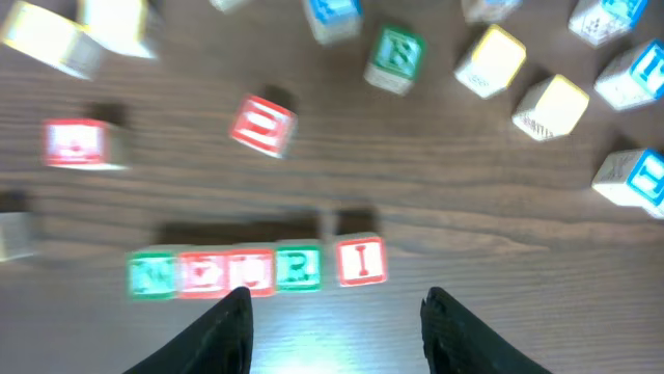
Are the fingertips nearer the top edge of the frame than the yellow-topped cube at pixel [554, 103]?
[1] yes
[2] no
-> 2
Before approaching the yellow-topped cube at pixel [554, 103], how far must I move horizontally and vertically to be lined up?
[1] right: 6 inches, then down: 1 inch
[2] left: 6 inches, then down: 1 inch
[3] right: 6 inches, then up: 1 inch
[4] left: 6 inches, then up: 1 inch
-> 3
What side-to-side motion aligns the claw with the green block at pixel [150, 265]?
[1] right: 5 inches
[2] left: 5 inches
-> 2
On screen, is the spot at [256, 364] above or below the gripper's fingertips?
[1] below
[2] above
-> 1
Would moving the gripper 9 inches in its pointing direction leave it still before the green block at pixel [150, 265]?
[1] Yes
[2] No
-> 2
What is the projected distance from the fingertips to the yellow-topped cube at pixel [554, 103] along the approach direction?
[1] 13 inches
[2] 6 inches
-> 2
